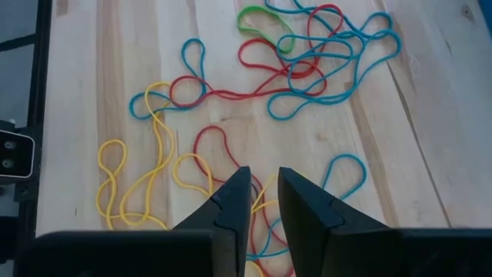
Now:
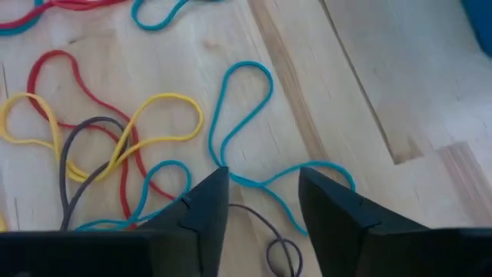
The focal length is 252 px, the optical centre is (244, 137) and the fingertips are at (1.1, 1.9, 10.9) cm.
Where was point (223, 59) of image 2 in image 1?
[330, 149]
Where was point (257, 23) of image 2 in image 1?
[357, 126]
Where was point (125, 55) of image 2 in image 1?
[260, 135]
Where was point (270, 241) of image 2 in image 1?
out of view
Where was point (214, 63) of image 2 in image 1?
[323, 151]
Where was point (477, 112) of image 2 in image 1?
out of view
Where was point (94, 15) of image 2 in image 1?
[240, 103]
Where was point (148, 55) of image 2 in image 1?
[276, 138]
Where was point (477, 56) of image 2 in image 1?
out of view
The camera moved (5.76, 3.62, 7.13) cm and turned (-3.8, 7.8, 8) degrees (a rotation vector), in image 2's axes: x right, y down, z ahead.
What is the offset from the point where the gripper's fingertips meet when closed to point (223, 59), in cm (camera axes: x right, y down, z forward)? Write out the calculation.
In image 1: (330, 149)
Lens distortion: small
Without the rotation = (330, 149) rotated by (3.8, -7.8, -8) degrees = (293, 123)
Shift in x = 293 − 223 = 70 px
Pixels from centre = 293 − 244 = 49 px
Depth = (focal length × move right − pixels from centre × move ahead) ÷ shift = (252 × 5.76 − 49 × 7.13) ÷ 70 = (1451.52 − 349.37) ÷ 70 = 1102.15 ÷ 70 = 15.7 cm
Right of the camera = (x − centre x) × depth ÷ focal length = (223 − 244) × 15.7 ÷ 252 = -1.3 cm
Down from the camera = (y − centre y) × depth ÷ focal length = (59 − 137) × 15.7 ÷ 252 = -4.9 cm
From the fingertips = (right, down, depth) − fingertips = (-1.3, -4.9, 15.7) − (1.1, 1.9, 10.9) = (-2.4, -6.8, 4.8) cm
Between the fingers? no
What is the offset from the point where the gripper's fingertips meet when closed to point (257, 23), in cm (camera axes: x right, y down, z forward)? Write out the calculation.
In image 1: (357, 126)
Lens distortion: small
Without the rotation = (357, 126) rotated by (3.8, -7.8, -8) degrees = (315, 97)
Shift in y = 97 − 23 = 74 px
Pixels from centre = 97 − 137 = -40 px
Depth = (focal length × move down − pixels from centre × move ahead) ÷ shift = (252 × 3.62 − (-40) × 7.13) ÷ 74 = (912.24 − (-285.2)) ÷ 74 = 1197.44 ÷ 74 = 16.2 cm
Right of the camera = (x − centre x) × depth ÷ focal length = (257 − 244) × 16.2 ÷ 252 = 0.8 cm
Down from the camera = (y − centre y) × depth ÷ focal length = (23 − 137) × 16.2 ÷ 252 = -7.3 cm
From the fingertips = (right, down, depth) − fingertips = (0.8, -7.3, 16.2) − (1.1, 1.9, 10.9) = (-0.3, -9.2, 5.3) cm
Between the fingers? no
